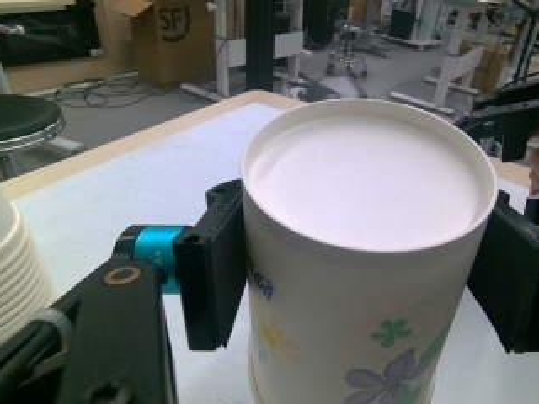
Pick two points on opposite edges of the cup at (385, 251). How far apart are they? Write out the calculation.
Real size ≈ 4.9 cm
Endpoints: (250, 251), (475, 251)
Size in pixels = 475 − 250 = 225 px
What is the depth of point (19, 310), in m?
0.184
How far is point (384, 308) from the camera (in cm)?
7.5
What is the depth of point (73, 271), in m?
0.288
